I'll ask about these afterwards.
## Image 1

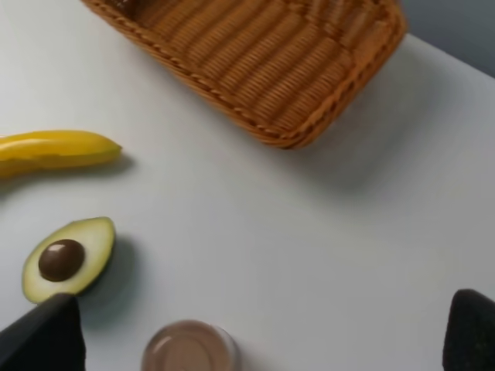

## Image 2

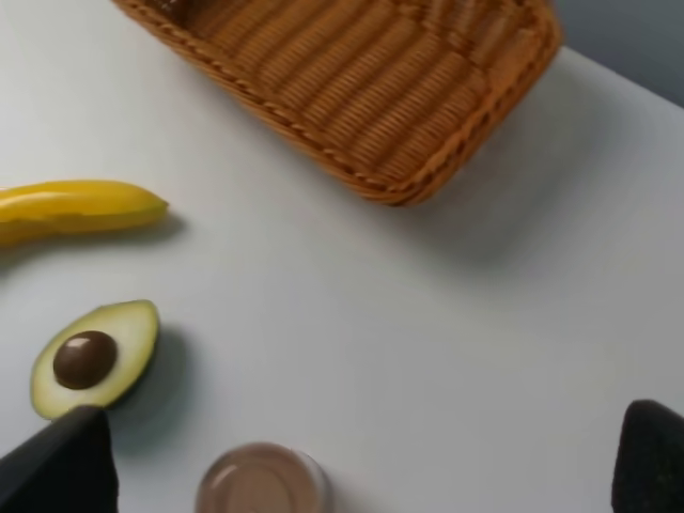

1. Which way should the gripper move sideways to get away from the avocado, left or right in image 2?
right
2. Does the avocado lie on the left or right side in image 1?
left
